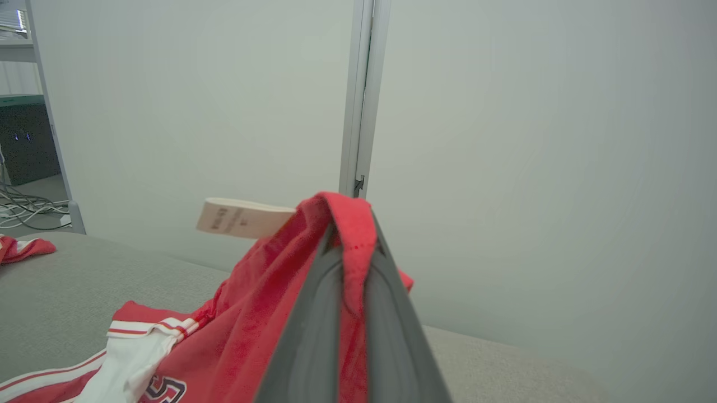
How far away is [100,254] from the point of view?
480 millimetres

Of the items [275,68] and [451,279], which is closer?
[275,68]

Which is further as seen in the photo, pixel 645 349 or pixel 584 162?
pixel 645 349

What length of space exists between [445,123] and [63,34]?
1.040m

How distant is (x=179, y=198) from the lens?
76.9cm

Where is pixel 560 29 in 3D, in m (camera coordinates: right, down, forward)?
(0.338, -0.280, 0.435)

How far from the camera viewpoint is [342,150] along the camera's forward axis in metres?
0.602

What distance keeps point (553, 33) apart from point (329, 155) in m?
0.461

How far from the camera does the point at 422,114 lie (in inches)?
21.14

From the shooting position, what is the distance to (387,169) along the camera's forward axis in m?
0.590

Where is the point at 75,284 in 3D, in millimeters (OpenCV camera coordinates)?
(-421, 129, 392)

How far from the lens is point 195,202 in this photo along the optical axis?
757mm

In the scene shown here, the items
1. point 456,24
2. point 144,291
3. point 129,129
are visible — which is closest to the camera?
point 144,291

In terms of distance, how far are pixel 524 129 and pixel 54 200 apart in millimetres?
2102

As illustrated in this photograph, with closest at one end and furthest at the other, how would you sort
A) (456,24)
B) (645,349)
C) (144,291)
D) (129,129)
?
(144,291)
(456,24)
(645,349)
(129,129)

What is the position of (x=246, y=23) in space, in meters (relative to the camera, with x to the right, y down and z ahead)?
(-0.230, -0.371, 0.569)

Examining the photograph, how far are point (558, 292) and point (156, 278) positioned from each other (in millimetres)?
775

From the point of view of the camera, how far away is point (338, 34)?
0.531 metres

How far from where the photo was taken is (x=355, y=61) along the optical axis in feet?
1.773

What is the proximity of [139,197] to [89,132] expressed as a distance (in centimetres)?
23.8

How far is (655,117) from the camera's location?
434 millimetres

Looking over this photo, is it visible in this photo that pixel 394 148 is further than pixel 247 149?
No

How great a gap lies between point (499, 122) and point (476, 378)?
0.421m
